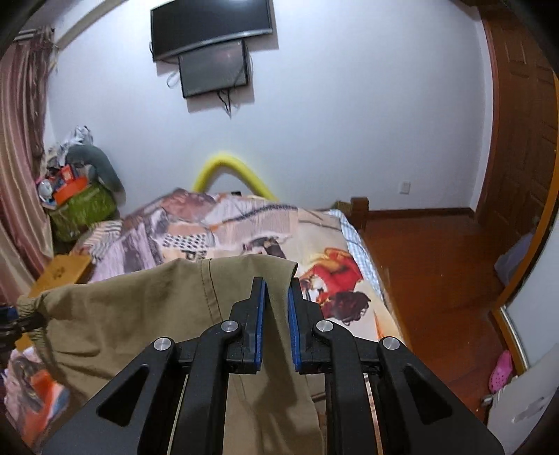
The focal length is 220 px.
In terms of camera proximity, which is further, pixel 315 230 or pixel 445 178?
pixel 445 178

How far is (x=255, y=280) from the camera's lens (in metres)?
0.111

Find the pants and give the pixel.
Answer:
[140, 308]

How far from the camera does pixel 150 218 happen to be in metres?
0.589

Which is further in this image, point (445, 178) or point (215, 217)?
point (445, 178)

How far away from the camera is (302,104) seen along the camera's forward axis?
1.096 meters

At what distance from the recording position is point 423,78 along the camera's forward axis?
88.5 cm

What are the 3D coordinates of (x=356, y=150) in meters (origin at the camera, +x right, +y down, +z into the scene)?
(0.536, -0.521, 1.244)

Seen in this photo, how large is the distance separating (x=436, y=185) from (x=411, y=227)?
0.436 m

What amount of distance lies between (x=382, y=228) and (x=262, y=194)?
876mm

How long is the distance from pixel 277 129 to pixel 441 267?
4.346 feet

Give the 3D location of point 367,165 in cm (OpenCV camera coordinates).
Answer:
(63.0, -44.2, 129.8)

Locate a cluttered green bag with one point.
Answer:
(84, 210)

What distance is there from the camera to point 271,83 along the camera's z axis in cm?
102.1

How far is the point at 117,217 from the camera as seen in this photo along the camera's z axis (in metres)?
1.488

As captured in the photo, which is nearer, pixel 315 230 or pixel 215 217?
pixel 315 230

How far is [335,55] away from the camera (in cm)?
89.5

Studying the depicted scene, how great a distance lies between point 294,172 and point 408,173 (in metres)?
0.854

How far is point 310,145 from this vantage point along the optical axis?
1.239m
